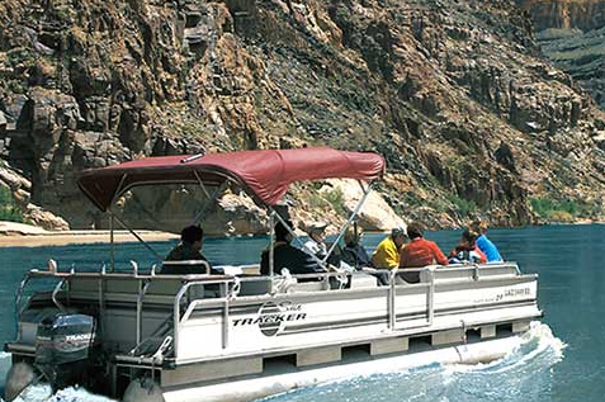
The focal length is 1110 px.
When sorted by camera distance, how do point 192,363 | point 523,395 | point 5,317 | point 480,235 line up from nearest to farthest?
point 192,363 < point 523,395 < point 480,235 < point 5,317

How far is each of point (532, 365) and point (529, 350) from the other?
127 centimetres

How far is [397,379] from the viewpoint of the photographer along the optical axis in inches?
803

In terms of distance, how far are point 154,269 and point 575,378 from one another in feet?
31.8

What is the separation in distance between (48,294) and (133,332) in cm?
232

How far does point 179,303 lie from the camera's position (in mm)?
17189

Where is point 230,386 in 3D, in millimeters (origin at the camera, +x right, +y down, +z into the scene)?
(-1159, 2969, 17887)

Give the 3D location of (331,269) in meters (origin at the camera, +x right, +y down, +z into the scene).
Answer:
(0.54, 1.26, 20.54)

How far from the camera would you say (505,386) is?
71.4 feet

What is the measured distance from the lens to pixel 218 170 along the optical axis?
735 inches

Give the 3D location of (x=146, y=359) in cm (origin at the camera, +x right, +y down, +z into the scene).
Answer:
(-240, 244, 1717)

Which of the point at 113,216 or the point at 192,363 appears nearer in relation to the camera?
the point at 192,363

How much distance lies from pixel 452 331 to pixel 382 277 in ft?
6.60

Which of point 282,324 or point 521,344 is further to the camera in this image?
point 521,344

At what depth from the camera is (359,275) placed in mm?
20514

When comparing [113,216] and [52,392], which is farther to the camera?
[113,216]

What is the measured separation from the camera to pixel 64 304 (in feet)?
64.1

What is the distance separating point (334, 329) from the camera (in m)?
19.5

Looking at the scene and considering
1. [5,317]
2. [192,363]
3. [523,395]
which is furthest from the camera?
[5,317]

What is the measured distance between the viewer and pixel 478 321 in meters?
22.8

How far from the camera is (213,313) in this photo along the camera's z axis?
57.5ft

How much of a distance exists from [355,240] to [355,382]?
374 cm

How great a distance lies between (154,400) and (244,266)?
19.2 ft
